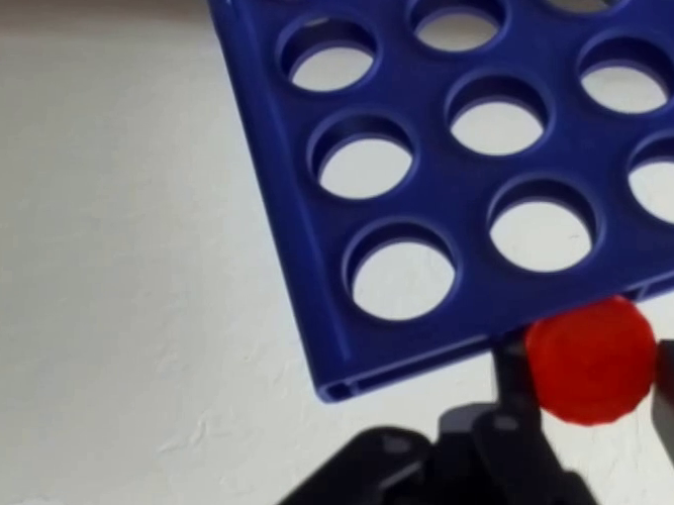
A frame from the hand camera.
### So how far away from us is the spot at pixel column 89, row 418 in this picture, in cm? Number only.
30.4

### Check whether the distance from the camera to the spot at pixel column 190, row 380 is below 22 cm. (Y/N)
N.

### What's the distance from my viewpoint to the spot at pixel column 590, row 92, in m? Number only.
0.184

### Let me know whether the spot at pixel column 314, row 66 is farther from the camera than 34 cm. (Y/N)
N.

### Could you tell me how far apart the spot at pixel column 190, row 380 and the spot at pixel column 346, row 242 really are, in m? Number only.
0.175

